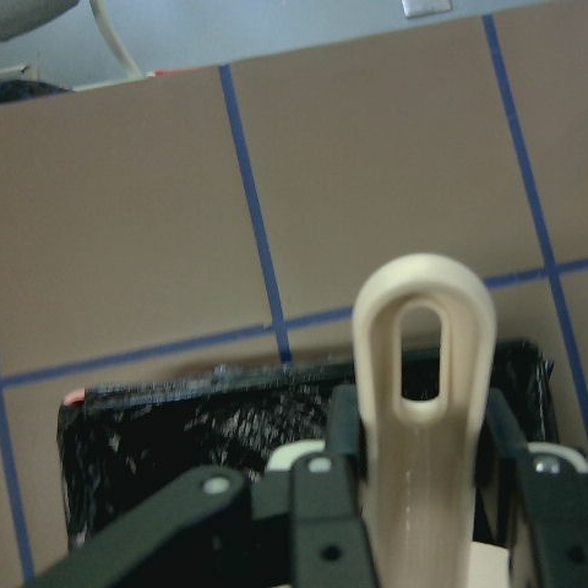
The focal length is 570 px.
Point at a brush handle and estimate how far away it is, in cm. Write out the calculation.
Location: (419, 493)
Endpoints: (363, 420), (482, 420)
Size in the image = 482 - 363 = 119 px
Actual size ≈ 2.8 cm
Distance = focal length * actual size / size in the image = 570 * 2.8 / 119 = 13.4 cm
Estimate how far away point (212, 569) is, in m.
0.097
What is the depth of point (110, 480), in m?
0.412
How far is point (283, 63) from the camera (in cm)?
50.6
